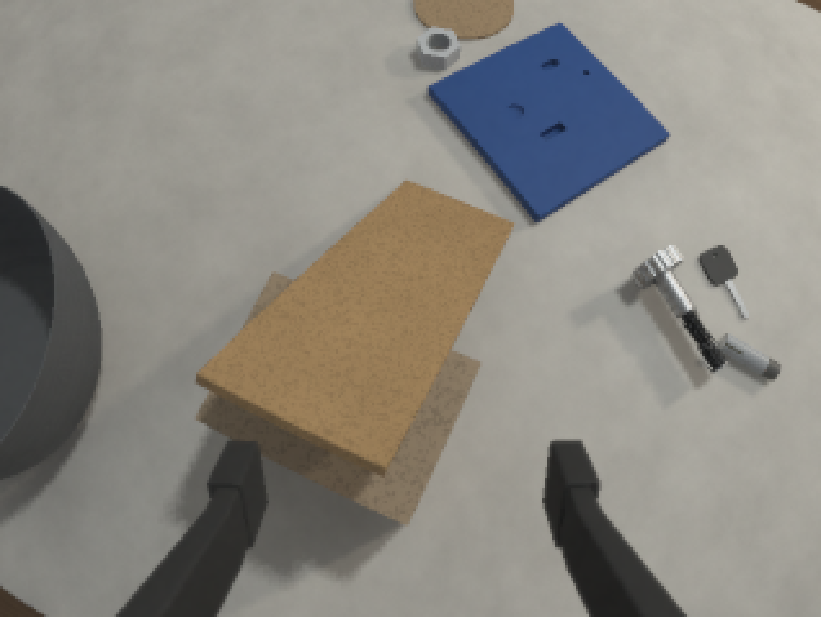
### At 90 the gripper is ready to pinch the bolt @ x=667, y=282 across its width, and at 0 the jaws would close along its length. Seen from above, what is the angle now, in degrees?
62 degrees.

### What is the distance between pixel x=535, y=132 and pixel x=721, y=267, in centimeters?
17.6 centimeters.

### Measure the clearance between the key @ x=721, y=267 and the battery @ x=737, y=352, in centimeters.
2.2 centimeters.

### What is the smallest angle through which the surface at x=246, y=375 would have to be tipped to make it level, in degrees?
39 degrees.

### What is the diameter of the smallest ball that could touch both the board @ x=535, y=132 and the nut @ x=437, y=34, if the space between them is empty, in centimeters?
1.3 centimeters.

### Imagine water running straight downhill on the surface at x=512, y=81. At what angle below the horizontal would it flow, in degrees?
0 degrees.

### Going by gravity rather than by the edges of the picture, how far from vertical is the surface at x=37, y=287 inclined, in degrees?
90 degrees.

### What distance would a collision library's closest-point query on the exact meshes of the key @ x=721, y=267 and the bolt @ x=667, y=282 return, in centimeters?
2.9 centimeters.

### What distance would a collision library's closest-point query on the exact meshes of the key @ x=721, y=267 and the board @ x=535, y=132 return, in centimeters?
9.0 centimeters.

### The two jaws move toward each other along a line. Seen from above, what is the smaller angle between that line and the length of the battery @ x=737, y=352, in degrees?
30 degrees.

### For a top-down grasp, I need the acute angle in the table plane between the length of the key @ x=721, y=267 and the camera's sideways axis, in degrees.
68 degrees.

